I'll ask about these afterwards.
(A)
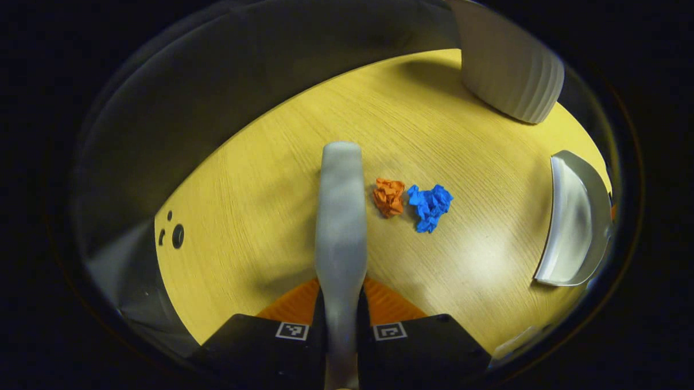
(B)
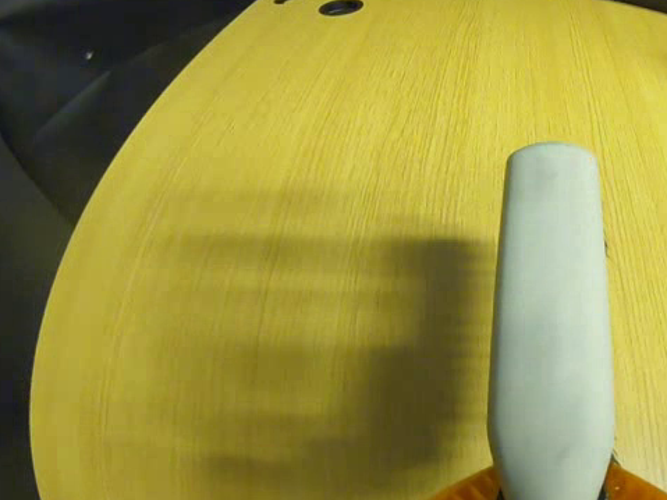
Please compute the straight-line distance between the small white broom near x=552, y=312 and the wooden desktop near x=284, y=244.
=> about 0.216 meters
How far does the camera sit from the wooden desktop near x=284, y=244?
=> about 0.301 meters
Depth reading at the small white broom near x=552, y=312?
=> about 0.107 meters
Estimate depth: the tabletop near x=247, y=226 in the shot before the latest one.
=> about 0.202 meters
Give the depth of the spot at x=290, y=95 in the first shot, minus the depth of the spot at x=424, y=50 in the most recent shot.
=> -0.131 meters
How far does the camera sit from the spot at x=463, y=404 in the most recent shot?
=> about 0.221 meters
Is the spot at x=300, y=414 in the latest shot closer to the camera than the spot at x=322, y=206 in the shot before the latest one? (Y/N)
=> N
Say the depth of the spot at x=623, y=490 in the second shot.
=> about 0.090 meters
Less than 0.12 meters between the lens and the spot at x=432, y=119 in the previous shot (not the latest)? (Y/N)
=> N
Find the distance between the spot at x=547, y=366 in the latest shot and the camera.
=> about 0.100 meters
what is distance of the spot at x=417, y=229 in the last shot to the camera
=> about 0.288 meters
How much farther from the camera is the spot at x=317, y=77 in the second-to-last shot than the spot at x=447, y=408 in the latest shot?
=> 0.041 meters
